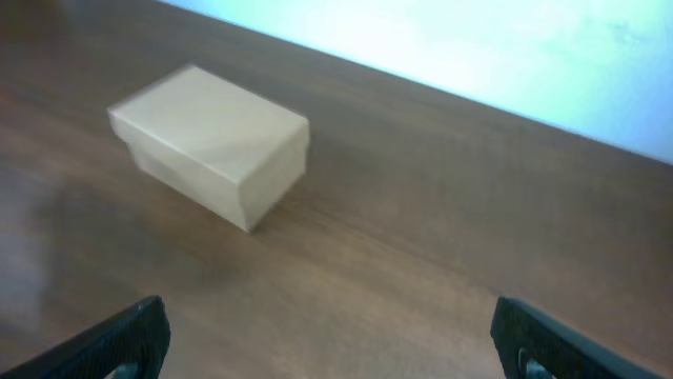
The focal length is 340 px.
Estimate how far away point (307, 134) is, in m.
0.453
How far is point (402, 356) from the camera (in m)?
0.359
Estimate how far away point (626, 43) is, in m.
0.540
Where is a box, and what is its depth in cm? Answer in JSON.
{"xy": [216, 140], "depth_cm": 39.2}
